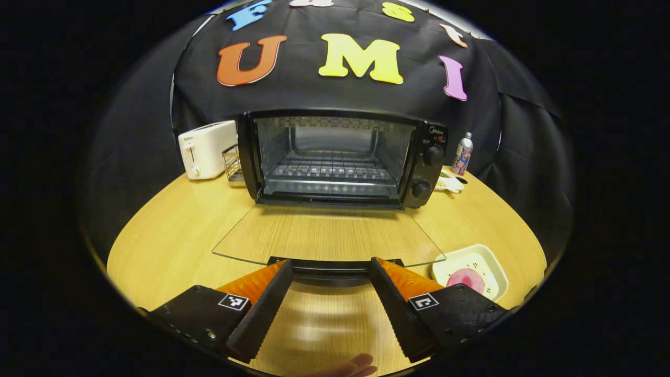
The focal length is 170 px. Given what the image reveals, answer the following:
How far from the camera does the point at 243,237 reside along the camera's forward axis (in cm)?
22.2

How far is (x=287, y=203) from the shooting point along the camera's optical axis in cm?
28.2

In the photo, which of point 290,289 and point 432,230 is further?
point 432,230

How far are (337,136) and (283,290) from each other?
1.456 feet

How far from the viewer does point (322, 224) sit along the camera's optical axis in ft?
0.862

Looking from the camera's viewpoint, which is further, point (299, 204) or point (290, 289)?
point (299, 204)

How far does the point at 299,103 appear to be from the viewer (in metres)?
0.498

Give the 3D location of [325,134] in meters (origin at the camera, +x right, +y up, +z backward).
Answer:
(-0.023, 0.184, -0.454)

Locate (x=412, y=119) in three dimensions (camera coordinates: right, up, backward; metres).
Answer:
(0.116, 0.119, -0.204)

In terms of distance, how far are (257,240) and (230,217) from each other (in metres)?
0.087

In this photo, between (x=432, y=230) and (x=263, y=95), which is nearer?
(x=432, y=230)

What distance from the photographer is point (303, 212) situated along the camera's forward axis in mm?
287

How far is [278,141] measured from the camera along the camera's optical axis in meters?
0.320

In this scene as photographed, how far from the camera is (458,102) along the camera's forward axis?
487 millimetres

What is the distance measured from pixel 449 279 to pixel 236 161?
0.519 metres

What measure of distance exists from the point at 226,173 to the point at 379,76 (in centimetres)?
61.3

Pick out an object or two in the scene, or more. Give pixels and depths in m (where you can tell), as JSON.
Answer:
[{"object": "cream plate", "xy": [492, 262]}, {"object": "small compartment dish", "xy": [450, 183], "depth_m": 0.385}, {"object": "dark handle", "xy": [330, 273], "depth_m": 0.141}, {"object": "bottle", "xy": [462, 153], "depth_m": 0.434}, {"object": "black electric oven", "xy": [335, 157]}, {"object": "small wire rack", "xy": [233, 163]}]

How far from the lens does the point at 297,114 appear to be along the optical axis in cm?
20.4
